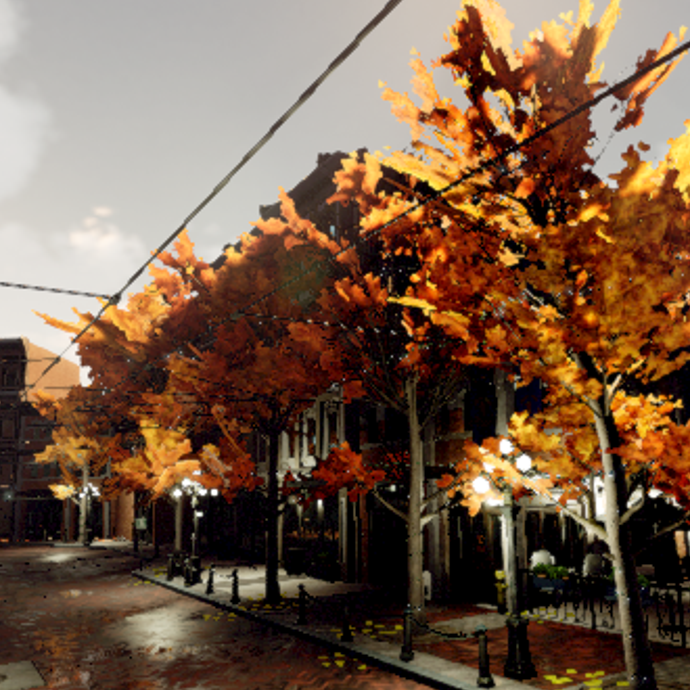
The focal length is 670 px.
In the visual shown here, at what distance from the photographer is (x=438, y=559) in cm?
1777

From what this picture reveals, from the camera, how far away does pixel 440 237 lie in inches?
391

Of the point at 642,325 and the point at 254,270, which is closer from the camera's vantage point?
the point at 642,325

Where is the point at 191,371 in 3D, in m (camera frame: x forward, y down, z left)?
(25.35, 1.02, 5.68)

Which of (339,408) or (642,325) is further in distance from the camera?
(339,408)

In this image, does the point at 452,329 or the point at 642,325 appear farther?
the point at 452,329

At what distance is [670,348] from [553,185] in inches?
105

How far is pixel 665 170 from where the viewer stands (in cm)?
765

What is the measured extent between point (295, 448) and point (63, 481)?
84.4 ft

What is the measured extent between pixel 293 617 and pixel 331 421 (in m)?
8.40

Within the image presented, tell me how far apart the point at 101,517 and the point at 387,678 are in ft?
133

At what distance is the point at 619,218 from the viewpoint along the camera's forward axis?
814 cm

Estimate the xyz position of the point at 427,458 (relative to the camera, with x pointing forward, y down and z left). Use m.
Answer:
(18.43, 3.20, -2.34)

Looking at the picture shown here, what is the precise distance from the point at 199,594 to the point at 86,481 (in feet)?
90.1

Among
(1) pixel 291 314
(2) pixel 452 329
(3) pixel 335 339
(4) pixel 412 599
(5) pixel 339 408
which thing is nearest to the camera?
(2) pixel 452 329

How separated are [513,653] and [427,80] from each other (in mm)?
8936

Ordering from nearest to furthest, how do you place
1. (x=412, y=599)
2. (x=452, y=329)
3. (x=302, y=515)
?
(x=452, y=329) → (x=412, y=599) → (x=302, y=515)

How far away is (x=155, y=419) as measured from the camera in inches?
983

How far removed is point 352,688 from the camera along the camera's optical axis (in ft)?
34.1

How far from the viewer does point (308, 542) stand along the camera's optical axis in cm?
2372

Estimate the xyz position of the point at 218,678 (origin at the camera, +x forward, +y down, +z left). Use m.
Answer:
(11.31, 5.69, 2.13)

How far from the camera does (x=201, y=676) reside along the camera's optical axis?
1149cm

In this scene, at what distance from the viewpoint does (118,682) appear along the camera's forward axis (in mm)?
11319
